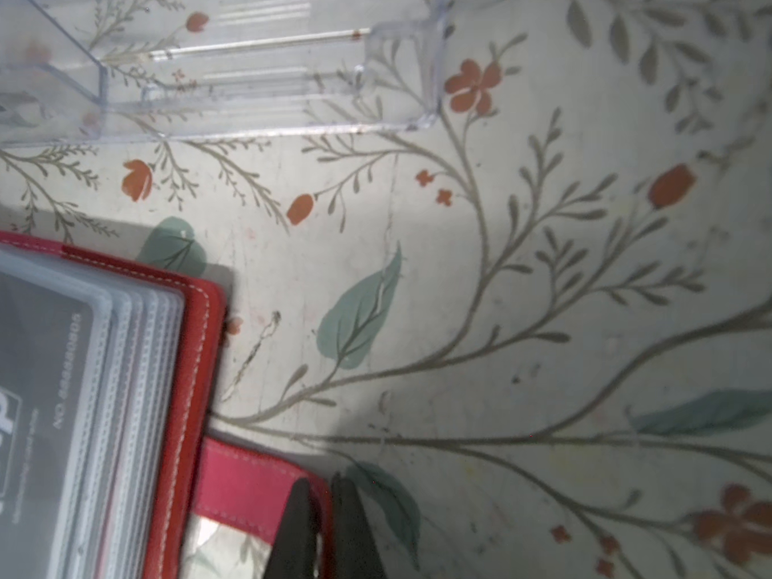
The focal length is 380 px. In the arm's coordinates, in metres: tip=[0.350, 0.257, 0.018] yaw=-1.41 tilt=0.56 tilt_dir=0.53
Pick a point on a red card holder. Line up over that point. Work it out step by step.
Red card holder: pixel (256, 477)
Where the gripper would land: (332, 504)
Offset right in the picture ≈ -0.022 m
Offset up in the picture ≈ 0.003 m
Picture right, in the arm's axes = (cos(yaw), sin(yaw)) = (cos(-1.41), sin(-1.41)) = (0.160, -0.987)
Picture up, in the arm's axes = (-sin(yaw), cos(yaw)) = (0.987, 0.160)
Move = offset right × picture right + offset up × picture up = -0.022 × (0.160, -0.987) + 0.003 × (0.987, 0.160) = (-0.001, 0.022) m
New position = tip + move = (0.350, 0.257) + (-0.001, 0.022) = (0.349, 0.279) m
Length of the move = √((-0.001)² + 0.022²) = 0.022 m
Lined up to begin with (within 0.02 m)? 0.022 ≥ 0.02, so no
